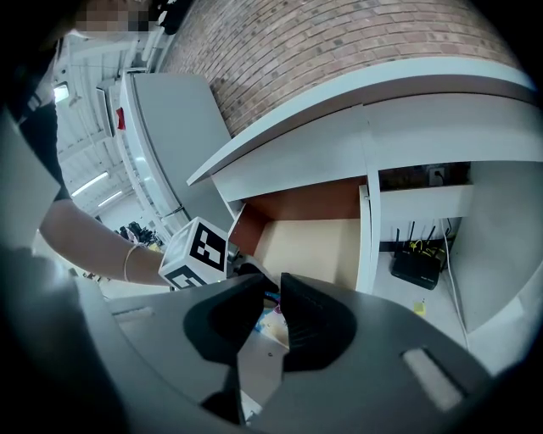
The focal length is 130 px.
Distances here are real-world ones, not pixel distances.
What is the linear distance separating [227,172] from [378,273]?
2.874 feet

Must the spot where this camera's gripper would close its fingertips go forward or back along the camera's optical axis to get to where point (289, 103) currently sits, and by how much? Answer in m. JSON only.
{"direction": "back", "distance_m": 0.022}

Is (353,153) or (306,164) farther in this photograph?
(306,164)

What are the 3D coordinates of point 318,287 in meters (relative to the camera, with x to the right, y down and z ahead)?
(0.032, 0.052, 0.078)

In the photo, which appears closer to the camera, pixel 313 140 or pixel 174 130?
pixel 313 140

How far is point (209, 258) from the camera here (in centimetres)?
14.4

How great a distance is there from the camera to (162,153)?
18.19 inches

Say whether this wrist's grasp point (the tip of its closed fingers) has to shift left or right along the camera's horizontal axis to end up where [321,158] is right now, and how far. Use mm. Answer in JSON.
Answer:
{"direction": "right", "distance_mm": 70}

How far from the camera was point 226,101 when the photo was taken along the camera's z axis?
2.316ft

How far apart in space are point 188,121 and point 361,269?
2.985ft

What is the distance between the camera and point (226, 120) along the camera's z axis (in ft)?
2.612

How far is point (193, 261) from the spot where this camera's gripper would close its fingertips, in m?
0.079

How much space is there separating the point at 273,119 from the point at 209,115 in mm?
860

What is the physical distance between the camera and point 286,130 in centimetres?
14.0

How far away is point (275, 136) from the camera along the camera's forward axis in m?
0.154

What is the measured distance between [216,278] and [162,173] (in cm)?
60.8

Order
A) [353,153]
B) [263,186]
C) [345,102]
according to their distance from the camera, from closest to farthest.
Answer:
[345,102] < [353,153] < [263,186]

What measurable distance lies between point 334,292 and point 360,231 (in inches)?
8.36

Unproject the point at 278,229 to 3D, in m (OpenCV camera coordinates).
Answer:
(0.019, 0.050, 0.367)

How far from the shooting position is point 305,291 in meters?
0.080

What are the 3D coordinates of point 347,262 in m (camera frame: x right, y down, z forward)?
(0.144, 0.096, 0.215)

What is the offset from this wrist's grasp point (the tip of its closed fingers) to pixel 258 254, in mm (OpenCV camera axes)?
(-32, 70, 249)

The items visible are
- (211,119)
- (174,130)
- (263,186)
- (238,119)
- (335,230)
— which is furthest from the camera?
(238,119)

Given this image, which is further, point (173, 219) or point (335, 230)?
point (173, 219)

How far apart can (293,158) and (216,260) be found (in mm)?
172

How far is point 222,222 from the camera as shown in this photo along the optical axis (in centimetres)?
71.7

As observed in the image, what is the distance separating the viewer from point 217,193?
701 millimetres
